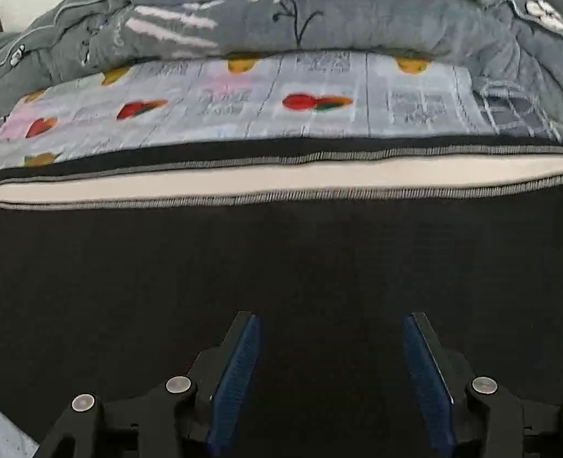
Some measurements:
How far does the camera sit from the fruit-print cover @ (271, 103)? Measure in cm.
The estimated depth of the fruit-print cover @ (271, 103) from the camera is 38.0 centimeters.
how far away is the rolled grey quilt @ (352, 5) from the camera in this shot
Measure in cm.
From the lens, the rolled grey quilt @ (352, 5) is about 36.3 centimeters away.
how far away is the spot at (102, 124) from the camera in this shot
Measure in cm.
In this image, the depth of the spot at (102, 124) is roughly 41.1 centimeters.
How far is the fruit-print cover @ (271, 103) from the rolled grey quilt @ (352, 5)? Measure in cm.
The distance from the fruit-print cover @ (271, 103) to the rolled grey quilt @ (352, 5) is 17.6 centimeters.
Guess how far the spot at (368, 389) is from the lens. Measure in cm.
The distance between the lens and the spot at (368, 389) is 14.2 centimeters.
